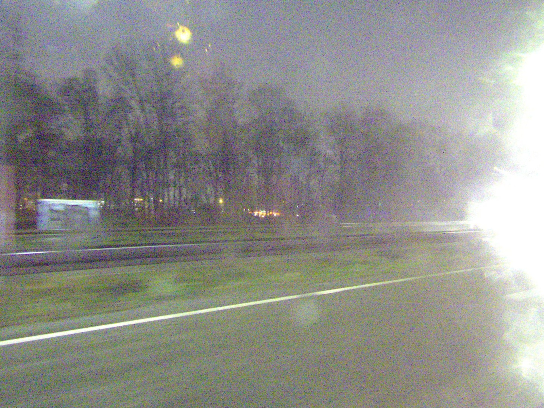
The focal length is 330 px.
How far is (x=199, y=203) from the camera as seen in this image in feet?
83.8

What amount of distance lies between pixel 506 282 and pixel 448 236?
414 cm

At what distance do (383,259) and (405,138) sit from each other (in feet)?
86.3

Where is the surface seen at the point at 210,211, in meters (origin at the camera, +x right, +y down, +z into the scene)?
(-4.04, 0.48, 21.92)

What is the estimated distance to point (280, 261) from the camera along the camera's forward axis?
7.66 metres

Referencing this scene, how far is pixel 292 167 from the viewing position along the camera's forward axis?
55899 millimetres

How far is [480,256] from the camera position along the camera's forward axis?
10.0m

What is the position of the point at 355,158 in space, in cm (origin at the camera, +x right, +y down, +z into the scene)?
(823, -437, 3362)

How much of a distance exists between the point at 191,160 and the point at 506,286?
21493 millimetres

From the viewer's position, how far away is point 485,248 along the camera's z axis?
11.4m

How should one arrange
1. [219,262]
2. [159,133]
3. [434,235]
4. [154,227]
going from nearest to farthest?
[219,262] < [434,235] < [154,227] < [159,133]

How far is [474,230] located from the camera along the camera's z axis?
11.6 m

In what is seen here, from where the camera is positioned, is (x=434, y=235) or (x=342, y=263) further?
(x=434, y=235)

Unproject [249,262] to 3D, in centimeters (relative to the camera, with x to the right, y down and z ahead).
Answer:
(-49, 123, 728)

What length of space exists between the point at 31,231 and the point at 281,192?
107 ft

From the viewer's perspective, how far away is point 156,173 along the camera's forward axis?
33395mm

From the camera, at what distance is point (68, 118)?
2635 centimetres

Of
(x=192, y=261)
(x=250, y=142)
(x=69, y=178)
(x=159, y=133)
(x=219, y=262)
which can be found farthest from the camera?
(x=250, y=142)

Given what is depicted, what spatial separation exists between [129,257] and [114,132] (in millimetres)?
25129

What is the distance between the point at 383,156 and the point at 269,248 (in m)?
29.9

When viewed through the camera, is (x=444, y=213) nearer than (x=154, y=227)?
No

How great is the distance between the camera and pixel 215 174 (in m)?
26.4

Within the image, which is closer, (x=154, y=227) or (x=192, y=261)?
(x=192, y=261)
